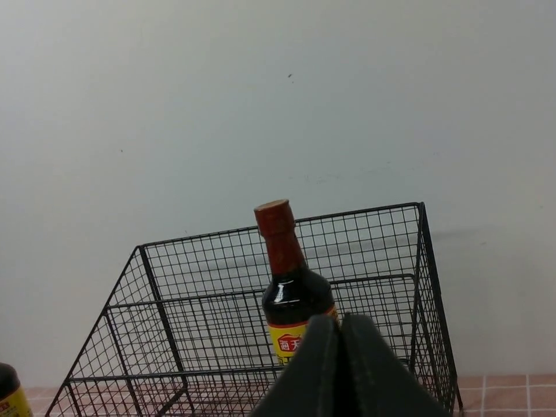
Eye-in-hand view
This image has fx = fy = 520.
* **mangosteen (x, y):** Not in the image.
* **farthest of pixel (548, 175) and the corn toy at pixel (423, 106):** Not in this picture.
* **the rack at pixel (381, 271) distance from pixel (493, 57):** 0.277 m.
